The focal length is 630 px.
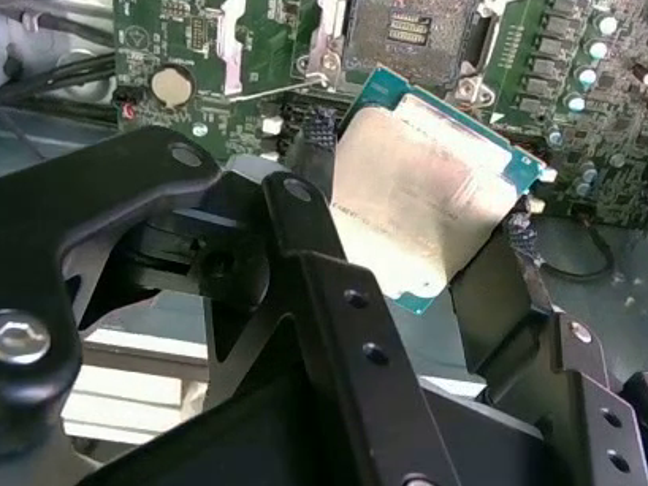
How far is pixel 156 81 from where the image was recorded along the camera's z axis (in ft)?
1.062

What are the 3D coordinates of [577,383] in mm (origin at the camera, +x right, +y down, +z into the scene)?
(40, 22, 97)

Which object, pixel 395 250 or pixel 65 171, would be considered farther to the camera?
pixel 395 250

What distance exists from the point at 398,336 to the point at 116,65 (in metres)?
0.289

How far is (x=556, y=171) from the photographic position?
0.325 meters

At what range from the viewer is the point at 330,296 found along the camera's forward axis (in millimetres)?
84

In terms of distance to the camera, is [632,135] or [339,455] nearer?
[339,455]

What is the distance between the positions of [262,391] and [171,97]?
279 millimetres

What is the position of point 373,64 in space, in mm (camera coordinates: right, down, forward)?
(25, -89, 313)

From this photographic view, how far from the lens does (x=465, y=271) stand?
0.507 feet

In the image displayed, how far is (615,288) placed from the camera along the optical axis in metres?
0.311

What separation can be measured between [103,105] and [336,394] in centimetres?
32.5

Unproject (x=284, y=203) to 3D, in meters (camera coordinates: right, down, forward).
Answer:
(-0.007, -0.007, 0.107)

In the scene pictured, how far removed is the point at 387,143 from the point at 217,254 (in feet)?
0.161

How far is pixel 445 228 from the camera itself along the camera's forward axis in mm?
147

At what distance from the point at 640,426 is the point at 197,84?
0.278 metres

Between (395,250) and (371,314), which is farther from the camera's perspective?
(395,250)

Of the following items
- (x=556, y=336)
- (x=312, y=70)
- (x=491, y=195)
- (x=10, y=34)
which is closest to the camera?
(x=556, y=336)

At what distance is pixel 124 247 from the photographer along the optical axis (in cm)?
10.2

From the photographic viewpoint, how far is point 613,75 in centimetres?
30.8

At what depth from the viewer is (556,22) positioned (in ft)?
0.953

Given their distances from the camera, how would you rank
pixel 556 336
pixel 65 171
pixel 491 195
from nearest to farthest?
pixel 65 171
pixel 556 336
pixel 491 195

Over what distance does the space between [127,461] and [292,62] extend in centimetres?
28.0
